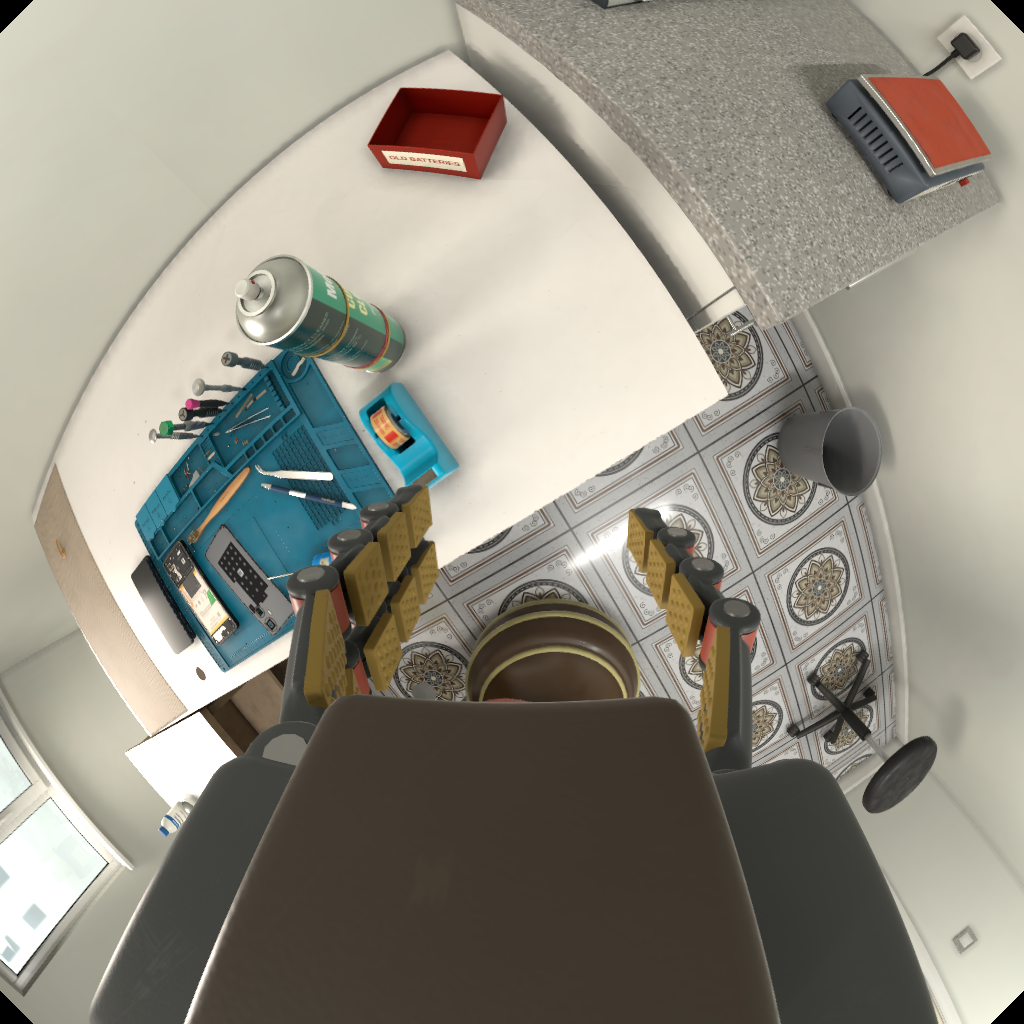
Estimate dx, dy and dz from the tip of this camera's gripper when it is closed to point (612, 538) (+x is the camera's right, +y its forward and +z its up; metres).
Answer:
(0.290, 1.056, -0.065)

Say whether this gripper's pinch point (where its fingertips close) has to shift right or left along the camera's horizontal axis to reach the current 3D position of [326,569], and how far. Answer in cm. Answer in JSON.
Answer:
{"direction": "left", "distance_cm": 5.7}

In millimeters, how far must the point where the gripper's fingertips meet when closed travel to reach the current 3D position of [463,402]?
308

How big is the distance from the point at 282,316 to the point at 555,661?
102.7 cm

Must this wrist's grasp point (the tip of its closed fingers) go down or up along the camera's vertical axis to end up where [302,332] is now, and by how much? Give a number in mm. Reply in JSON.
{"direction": "up", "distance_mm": 136}

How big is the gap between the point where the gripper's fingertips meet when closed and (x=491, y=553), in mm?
1099

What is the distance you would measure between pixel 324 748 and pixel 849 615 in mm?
1805

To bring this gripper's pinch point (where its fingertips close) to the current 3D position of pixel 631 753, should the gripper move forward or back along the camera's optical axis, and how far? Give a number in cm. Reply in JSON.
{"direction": "back", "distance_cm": 14.3}

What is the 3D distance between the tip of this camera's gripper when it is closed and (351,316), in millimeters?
248

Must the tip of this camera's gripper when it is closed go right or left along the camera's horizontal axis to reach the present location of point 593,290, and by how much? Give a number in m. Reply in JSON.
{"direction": "right", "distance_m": 0.080}

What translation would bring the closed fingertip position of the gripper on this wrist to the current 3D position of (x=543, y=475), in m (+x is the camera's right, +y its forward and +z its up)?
(0.026, 0.282, 0.053)

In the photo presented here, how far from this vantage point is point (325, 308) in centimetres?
25.2

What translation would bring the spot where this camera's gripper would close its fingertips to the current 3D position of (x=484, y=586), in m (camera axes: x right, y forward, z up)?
(-0.092, 1.115, -0.215)

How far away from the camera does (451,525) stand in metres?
0.469

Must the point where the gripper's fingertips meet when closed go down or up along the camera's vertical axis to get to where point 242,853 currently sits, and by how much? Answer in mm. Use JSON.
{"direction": "down", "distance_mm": 26}

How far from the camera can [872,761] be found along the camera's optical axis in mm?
1325

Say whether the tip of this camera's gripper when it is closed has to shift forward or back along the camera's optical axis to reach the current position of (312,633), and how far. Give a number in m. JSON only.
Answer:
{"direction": "back", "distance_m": 0.088}

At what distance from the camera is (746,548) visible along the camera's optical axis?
1.199m

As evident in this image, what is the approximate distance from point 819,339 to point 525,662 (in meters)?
1.284

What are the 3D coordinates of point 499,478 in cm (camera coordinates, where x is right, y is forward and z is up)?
(-1.3, 45.5, 3.6)
